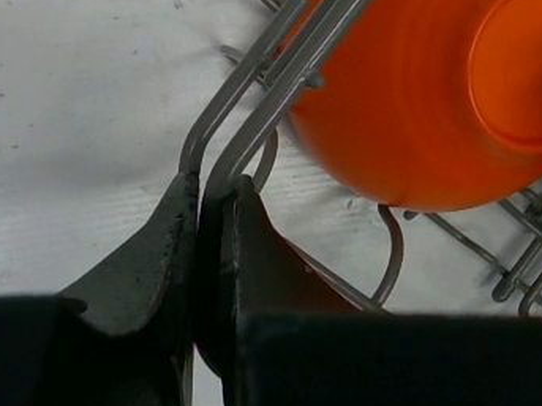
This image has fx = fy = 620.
If a hand at the photo's centre reaches for the glossy orange bowl at pixel (473,71), does it go left or right?
Right.

Where would you grab the glossy orange bowl at pixel (473,71), its left or right side, to pull it in toward the middle of the image?
Left.

